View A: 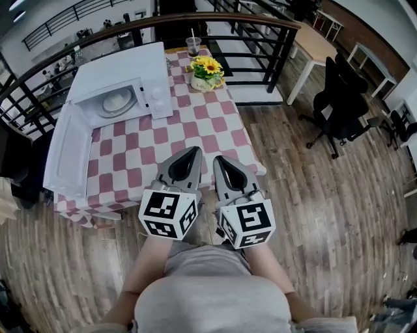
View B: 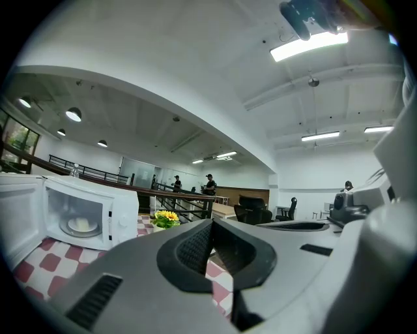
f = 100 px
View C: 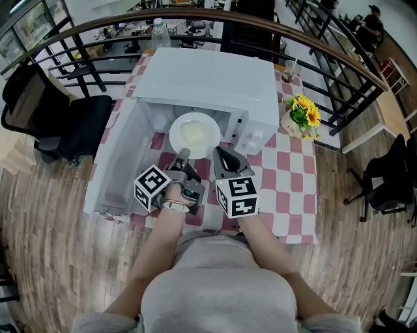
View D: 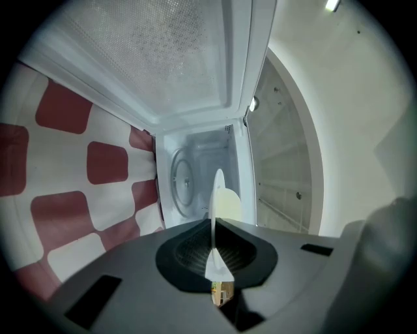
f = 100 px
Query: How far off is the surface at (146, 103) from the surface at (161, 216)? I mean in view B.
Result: 2.99 metres
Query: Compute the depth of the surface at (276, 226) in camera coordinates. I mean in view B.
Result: 0.10 metres
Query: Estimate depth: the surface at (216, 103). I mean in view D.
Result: 0.16 metres
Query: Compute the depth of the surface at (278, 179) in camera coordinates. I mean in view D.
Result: 3.06 metres
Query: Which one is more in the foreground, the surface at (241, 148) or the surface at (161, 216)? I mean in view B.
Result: The surface at (161, 216)
